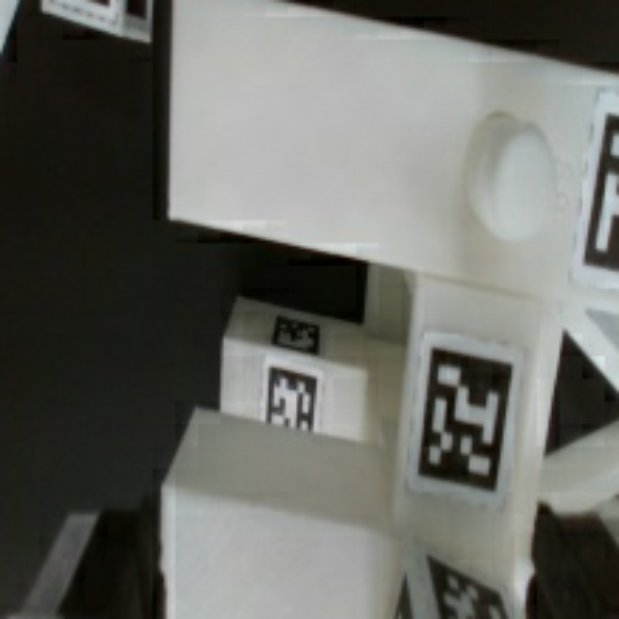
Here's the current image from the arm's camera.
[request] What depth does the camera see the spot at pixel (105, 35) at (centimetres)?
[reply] 19.9
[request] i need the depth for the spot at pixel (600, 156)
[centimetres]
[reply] 9.7
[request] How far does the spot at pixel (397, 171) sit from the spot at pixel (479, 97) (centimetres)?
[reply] 2.0
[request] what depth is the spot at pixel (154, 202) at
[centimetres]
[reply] 20.9
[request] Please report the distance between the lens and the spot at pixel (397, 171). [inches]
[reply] 4.1
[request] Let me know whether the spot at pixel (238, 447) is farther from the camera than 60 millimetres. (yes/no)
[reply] yes
